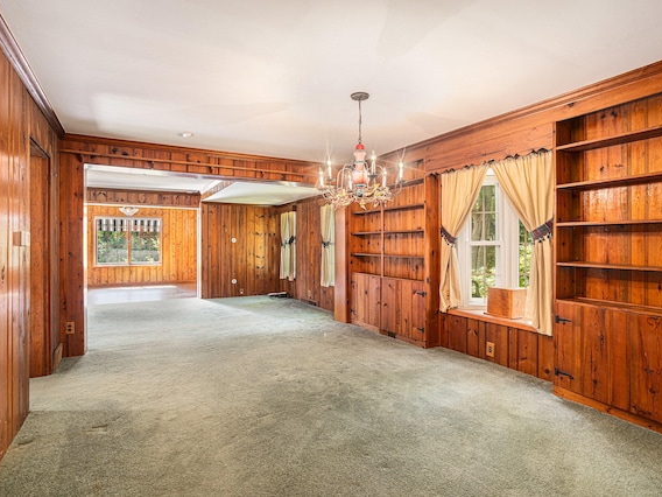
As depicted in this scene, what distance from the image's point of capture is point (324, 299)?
320 inches

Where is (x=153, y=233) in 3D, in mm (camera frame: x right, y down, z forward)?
(-5866, -481, 12788)

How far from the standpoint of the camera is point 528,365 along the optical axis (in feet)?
12.6

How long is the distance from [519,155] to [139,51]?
3.42 metres

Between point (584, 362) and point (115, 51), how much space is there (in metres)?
4.19

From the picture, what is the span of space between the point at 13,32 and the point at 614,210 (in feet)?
14.9

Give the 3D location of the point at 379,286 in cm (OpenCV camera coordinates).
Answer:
(71, 56, 569)

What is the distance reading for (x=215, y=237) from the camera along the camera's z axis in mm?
9687

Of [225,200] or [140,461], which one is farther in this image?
[225,200]

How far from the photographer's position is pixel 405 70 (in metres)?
2.90

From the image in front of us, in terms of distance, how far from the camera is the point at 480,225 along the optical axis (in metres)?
4.73

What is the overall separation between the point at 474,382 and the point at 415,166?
2.78 m

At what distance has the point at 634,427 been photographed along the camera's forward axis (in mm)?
2756

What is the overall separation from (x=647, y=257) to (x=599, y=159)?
0.92m

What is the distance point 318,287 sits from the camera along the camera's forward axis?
27.5 ft

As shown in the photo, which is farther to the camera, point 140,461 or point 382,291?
point 382,291

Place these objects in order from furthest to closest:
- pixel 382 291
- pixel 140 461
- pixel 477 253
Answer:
1. pixel 382 291
2. pixel 477 253
3. pixel 140 461

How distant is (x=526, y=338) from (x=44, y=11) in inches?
178

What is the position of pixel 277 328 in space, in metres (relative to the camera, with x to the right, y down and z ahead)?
(-0.82, 1.24, 6.02)

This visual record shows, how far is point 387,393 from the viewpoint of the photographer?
132 inches

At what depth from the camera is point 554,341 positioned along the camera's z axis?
3.38 metres

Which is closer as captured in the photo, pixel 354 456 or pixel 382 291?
pixel 354 456

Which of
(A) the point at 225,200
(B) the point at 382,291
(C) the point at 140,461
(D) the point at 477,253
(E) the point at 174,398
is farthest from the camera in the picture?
(A) the point at 225,200
